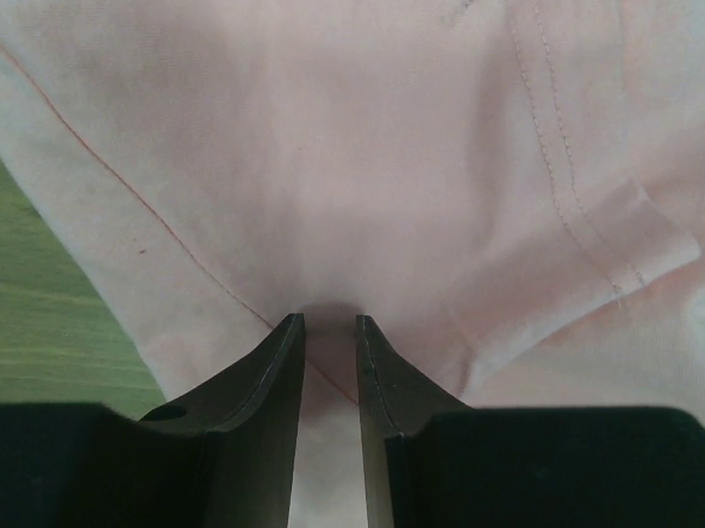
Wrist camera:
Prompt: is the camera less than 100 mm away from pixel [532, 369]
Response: no

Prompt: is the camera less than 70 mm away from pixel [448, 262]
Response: no

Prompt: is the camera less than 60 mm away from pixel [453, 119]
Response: no

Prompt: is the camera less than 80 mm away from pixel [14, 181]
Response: no

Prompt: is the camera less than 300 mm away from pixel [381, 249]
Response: yes

